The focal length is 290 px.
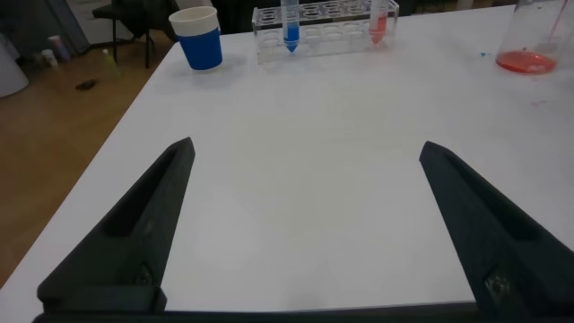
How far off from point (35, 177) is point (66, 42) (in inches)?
69.20

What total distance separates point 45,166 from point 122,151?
5.112 feet

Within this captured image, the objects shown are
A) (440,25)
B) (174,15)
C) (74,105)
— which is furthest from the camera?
(74,105)

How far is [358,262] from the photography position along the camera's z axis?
232mm

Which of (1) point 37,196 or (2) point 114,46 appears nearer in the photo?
(1) point 37,196

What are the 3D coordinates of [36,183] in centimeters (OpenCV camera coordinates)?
(-121.7, 11.5, 141.9)

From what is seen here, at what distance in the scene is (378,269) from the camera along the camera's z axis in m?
0.226

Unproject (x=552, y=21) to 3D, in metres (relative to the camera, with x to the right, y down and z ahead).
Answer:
(0.335, -0.171, 0.356)

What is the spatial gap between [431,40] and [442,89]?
0.561 ft

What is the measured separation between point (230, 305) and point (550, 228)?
26.5cm

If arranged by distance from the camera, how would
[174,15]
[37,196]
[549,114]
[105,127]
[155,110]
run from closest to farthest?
[549,114], [155,110], [174,15], [37,196], [105,127]

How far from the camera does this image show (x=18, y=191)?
4.565 ft

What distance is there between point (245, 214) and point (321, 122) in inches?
6.36

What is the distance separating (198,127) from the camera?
1.270 feet

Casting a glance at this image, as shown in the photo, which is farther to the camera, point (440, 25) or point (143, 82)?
point (143, 82)

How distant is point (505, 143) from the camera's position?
0.312m

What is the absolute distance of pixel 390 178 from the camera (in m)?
0.293

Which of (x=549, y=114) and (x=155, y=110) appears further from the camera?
(x=155, y=110)

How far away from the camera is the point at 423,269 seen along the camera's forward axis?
223 millimetres

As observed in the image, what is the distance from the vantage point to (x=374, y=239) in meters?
0.245

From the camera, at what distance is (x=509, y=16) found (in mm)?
557

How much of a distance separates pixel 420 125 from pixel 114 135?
0.399 m

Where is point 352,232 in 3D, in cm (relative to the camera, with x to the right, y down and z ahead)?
(6.2, 6.3, 25.2)
